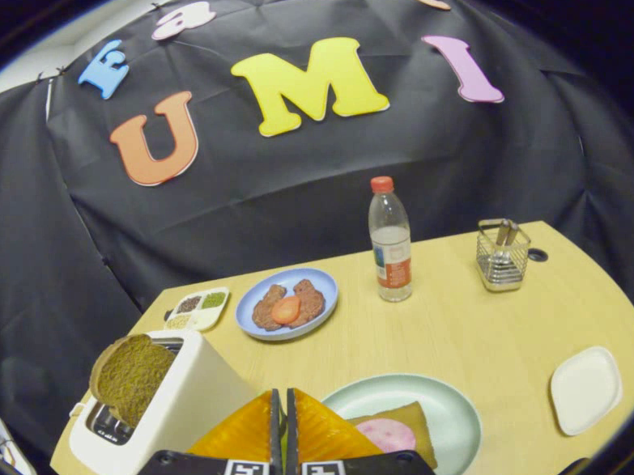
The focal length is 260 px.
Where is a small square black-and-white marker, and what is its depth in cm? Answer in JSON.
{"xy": [236, 469], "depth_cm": 5.9}
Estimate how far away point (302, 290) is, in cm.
53.1
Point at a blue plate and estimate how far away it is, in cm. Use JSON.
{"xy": [294, 275], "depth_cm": 58.5}
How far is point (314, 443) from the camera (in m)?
0.08
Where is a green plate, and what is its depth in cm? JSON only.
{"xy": [380, 392], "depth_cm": 27.7}
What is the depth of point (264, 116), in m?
0.58
